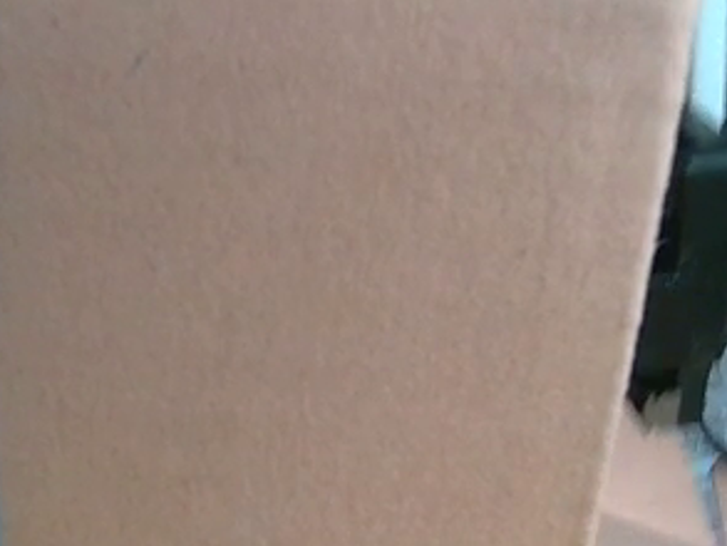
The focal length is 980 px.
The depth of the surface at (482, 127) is 57 mm.
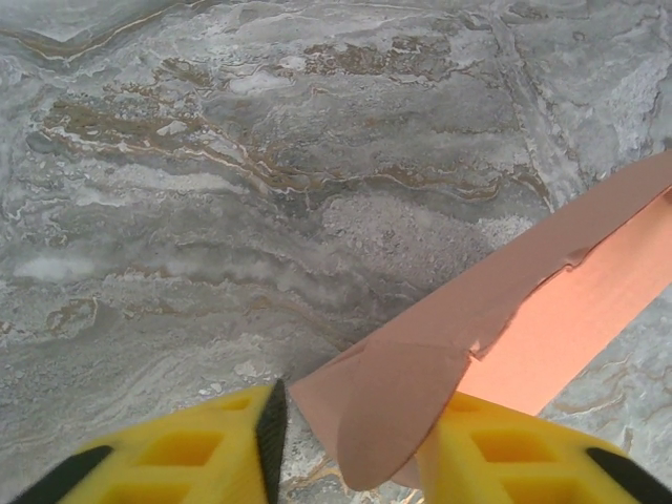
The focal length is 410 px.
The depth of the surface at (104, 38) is 247 mm.
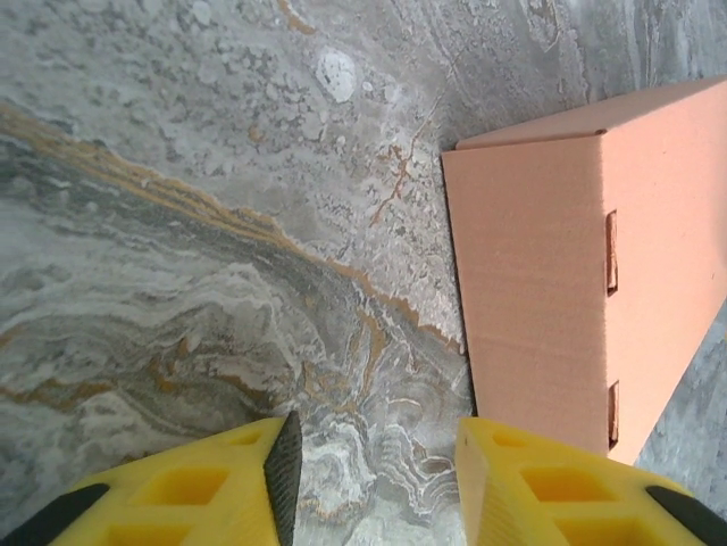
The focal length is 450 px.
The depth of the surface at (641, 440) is 138 mm.
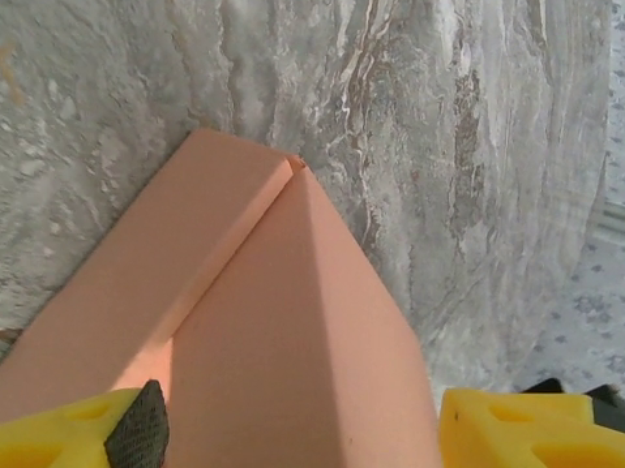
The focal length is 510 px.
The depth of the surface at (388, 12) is 207 mm.
